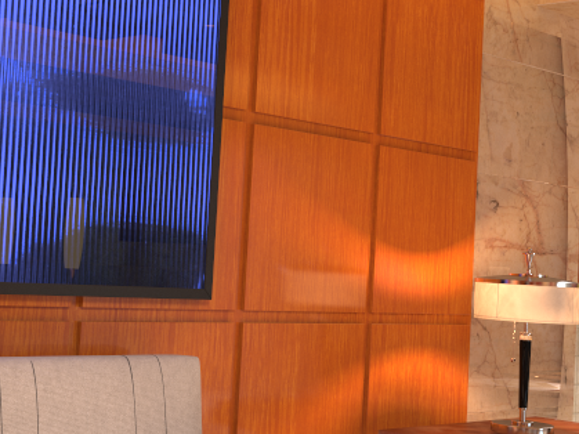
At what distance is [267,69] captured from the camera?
16.4ft

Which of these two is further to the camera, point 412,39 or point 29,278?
point 412,39

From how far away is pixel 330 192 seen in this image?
528 centimetres

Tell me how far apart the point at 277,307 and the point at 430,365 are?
3.56 feet

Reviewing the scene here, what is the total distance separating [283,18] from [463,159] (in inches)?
55.6

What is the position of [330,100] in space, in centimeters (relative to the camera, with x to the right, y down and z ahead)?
(18, -50, 527)

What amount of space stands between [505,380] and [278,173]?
2005 millimetres

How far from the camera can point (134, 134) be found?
174 inches

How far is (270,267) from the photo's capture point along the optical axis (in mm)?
5011

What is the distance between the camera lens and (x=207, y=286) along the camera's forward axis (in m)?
4.68

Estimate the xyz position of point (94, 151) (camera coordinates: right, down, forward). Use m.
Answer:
(-0.69, -0.23, 4.29)

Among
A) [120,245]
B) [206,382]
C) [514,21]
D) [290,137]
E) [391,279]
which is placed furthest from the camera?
[514,21]

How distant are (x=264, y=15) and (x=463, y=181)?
153cm

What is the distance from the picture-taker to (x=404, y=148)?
5673mm

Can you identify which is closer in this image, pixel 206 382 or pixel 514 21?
pixel 206 382

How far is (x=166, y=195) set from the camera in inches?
179

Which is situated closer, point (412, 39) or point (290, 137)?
point (290, 137)

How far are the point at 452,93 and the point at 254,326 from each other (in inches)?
66.5

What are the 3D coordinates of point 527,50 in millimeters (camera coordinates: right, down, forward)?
(1255, -881, 6462)

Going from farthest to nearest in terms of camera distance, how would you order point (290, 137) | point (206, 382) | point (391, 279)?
point (391, 279) → point (290, 137) → point (206, 382)

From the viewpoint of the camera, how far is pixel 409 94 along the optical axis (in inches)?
223

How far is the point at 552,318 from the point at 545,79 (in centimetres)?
190

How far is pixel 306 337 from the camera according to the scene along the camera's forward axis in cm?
517
